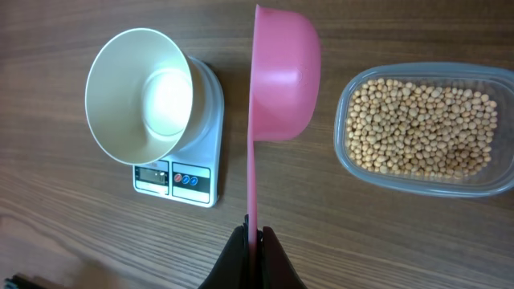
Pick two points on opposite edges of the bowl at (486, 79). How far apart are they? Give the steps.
Real span ≈ 12.3 cm
Edge pixels: (424, 63), (424, 194)
Span in the image = 194 − 63 = 131 px
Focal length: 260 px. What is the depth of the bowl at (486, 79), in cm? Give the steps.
Distance = focal length × real span ÷ span in the image = 260 × 12.3 ÷ 131 = 24.4 cm
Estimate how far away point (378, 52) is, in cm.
31.8
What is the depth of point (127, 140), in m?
0.363
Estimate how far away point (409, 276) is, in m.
0.308
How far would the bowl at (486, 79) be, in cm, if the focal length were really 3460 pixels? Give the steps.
Distance = focal length × real span ÷ span in the image = 3460 × 12.3 ÷ 131 = 324.9 cm
